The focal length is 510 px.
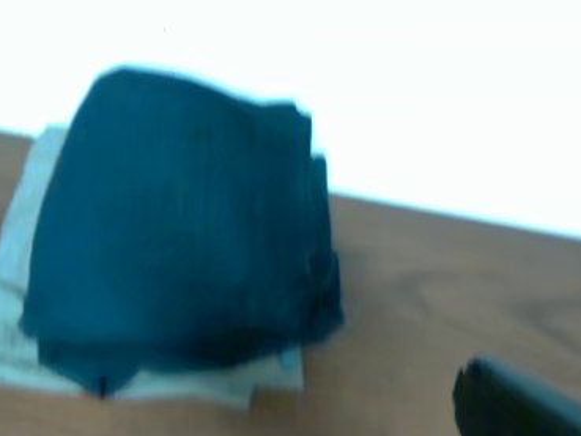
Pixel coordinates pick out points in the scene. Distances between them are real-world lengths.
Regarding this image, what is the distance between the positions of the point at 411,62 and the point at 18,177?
41.5 cm

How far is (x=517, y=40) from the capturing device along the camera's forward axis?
1.298ft

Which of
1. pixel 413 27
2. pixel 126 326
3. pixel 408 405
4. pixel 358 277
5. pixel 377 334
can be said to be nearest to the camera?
pixel 126 326

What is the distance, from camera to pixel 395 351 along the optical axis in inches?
17.99

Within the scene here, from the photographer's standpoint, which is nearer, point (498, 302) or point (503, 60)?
point (503, 60)

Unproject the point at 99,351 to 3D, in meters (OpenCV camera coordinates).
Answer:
(-0.144, 0.101, 0.371)

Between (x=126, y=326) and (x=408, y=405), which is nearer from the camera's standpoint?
(x=126, y=326)

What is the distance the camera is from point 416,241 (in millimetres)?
530

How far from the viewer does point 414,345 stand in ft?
1.517

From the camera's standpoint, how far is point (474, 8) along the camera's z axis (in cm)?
38.0

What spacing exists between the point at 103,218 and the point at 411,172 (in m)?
0.298

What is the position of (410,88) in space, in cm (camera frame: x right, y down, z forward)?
(9.8, -10.8, 44.2)

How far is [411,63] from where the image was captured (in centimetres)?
42.3

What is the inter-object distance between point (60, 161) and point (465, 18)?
34.0cm

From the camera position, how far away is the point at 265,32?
0.418 metres

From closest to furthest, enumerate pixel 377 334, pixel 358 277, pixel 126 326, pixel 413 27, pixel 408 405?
1. pixel 126 326
2. pixel 413 27
3. pixel 408 405
4. pixel 377 334
5. pixel 358 277

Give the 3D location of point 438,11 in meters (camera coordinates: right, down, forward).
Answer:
(0.106, -0.150, 0.386)

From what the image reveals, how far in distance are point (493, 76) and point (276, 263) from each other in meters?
0.225

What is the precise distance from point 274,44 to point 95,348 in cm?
28.3

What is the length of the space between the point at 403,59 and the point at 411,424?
28.8 cm

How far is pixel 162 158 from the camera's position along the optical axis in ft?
1.430

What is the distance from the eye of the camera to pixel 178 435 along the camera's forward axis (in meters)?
0.391

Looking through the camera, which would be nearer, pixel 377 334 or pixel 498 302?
pixel 377 334
